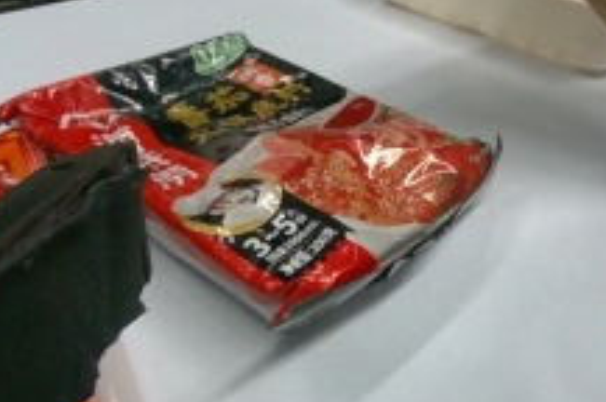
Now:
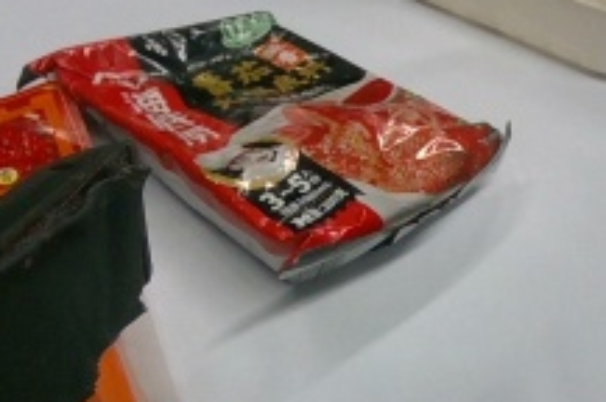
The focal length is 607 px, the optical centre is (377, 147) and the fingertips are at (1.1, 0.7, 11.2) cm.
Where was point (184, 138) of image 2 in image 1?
[159, 180]
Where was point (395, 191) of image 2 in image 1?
[386, 224]
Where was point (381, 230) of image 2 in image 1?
[374, 269]
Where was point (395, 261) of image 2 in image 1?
[390, 295]
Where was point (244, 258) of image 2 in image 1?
[233, 307]
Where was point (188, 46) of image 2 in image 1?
[159, 76]
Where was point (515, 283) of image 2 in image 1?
[518, 308]
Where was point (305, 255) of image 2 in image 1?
[297, 307]
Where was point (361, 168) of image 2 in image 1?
[349, 202]
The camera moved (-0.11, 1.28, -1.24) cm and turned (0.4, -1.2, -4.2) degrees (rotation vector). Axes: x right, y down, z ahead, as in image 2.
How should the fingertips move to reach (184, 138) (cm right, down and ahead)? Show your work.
In image 1: (159, 180)
Lens distortion: small
Without the rotation = (159, 180) rotated by (-0.4, 1.2, 4.2) degrees = (171, 169)
Disparity in y = 169 - 138 = 31 px
Pixels from centre = 169 - 147 = 22 px
Depth = (focal length * move down - pixels from centre * move ahead) / disparity = (607 * 1.28 - 22 * (-1.24)) / 31 = (776.96 - (-27.28)) / 31 = 804.24 / 31 = 25.9 cm
Right of the camera = (x - centre x) * depth / focal length = (184 - 377) * 25.9 / 607 = -8.2 cm
Down from the camera = (y - centre y) * depth / focal length = (138 - 147) * 25.9 / 607 = -0.4 cm
Offset = (right, down, depth) - fingertips = (-8.2, -0.4, 25.9) - (1.1, 0.7, 11.2) = (-9.3, -1.1, 14.7) cm
Between the fingers? no
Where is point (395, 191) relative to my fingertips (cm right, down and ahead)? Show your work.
In image 1: (386, 224)
Lens distortion: small
Without the rotation = (386, 224) rotated by (-0.4, 1.2, 4.2) degrees = (393, 229)
Disparity in y = 229 - 191 = 38 px
Pixels from centre = 229 - 147 = 82 px
Depth = (focal length * move down - pixels from centre * move ahead) / disparity = (607 * 1.28 - 82 * (-1.24)) / 38 = (776.96 - (-101.68)) / 38 = 878.64 / 38 = 23.1 cm
Right of the camera = (x - centre x) * depth / focal length = (395 - 377) * 23.1 / 607 = 0.7 cm
Down from the camera = (y - centre y) * depth / focal length = (191 - 147) * 23.1 / 607 = 1.7 cm
Offset = (right, down, depth) - fingertips = (0.7, 1.7, 23.1) - (1.1, 0.7, 11.2) = (-0.4, 1.0, 11.9) cm
Between the fingers? no
